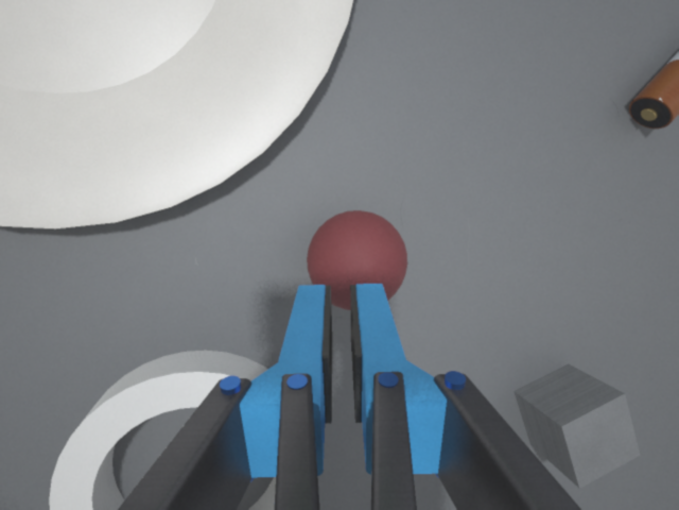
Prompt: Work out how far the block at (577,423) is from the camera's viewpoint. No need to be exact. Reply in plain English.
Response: Relative to the camera, the block at (577,423) sits at a depth of 19 cm.

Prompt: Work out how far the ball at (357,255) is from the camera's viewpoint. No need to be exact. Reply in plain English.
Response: Relative to the camera, the ball at (357,255) sits at a depth of 15 cm.

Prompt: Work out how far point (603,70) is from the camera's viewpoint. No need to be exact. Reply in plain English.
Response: Relative to the camera, point (603,70) sits at a depth of 21 cm.

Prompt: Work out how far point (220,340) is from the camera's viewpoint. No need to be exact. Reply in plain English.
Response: Relative to the camera, point (220,340) sits at a depth of 19 cm.

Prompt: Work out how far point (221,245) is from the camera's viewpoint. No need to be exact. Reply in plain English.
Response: Relative to the camera, point (221,245) sits at a depth of 18 cm.

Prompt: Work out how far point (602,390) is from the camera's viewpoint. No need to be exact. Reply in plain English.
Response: Relative to the camera, point (602,390) sits at a depth of 20 cm.

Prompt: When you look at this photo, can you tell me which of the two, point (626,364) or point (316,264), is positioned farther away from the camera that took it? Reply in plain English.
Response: As for point (626,364) and point (316,264), the farther away is point (626,364).

